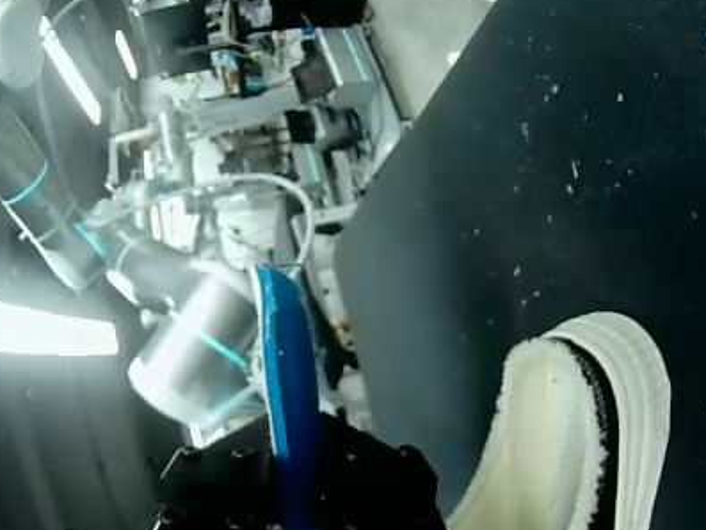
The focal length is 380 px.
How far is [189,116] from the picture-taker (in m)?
1.711

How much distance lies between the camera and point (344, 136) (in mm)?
2207

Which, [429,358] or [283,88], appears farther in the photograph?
[283,88]

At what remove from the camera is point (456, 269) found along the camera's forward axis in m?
0.284

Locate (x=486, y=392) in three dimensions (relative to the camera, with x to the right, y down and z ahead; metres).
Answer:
(0.105, 0.095, 0.266)

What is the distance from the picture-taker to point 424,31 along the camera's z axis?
1.365 metres

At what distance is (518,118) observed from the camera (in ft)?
0.587

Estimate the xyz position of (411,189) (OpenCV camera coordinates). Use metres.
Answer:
(0.053, -0.067, 0.327)

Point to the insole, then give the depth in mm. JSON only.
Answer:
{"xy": [288, 434], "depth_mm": 85}

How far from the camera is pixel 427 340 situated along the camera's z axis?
36.0 centimetres

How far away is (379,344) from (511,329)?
30.8cm

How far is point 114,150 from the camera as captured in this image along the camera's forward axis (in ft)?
5.540

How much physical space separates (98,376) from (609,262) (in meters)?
4.421

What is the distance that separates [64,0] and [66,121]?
1.682 m

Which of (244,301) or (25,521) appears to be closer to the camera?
(244,301)

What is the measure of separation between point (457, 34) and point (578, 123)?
133.6 centimetres

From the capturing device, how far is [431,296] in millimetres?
335

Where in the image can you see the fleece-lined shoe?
(577, 486)

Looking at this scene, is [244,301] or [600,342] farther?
[244,301]
